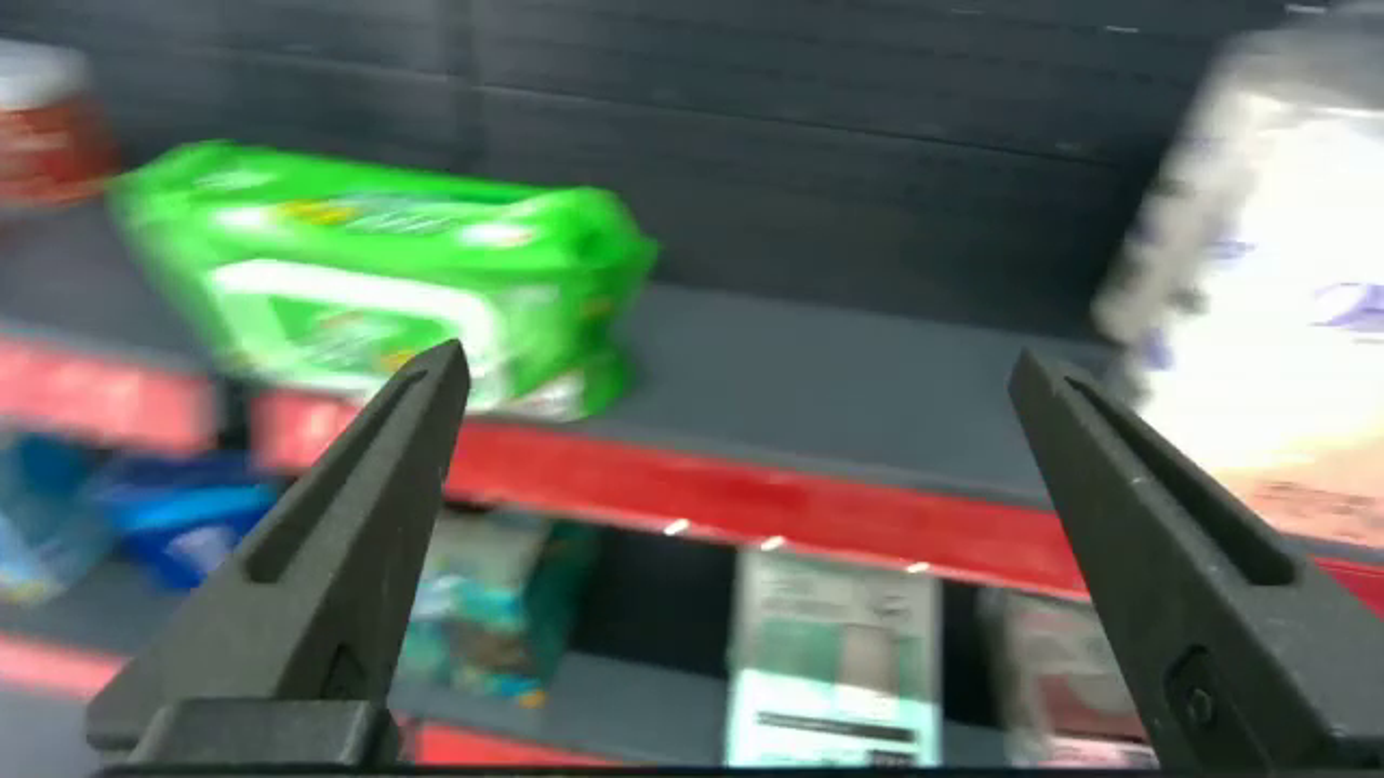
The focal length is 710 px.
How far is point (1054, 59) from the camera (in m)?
0.482
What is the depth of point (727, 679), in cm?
66.9
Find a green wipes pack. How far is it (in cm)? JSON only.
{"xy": [379, 282], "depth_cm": 28.9}
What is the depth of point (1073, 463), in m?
0.110
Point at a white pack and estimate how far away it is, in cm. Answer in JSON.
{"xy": [1276, 282], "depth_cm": 25.8}
